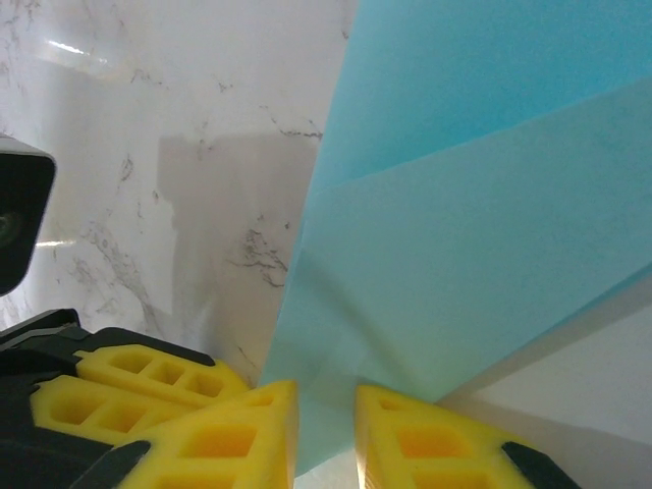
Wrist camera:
**depth of the spot at pixel 98,117
No need to be exact.**
~18 cm

**What is the depth value of the spot at pixel 98,186? No need to be exact.**
~19 cm

**Where along the depth axis is the spot at pixel 520,381, counting from the camera? No need to be exact.**
~7 cm

**Camera distance of the spot at pixel 266,197? No need to be exact.**
~11 cm

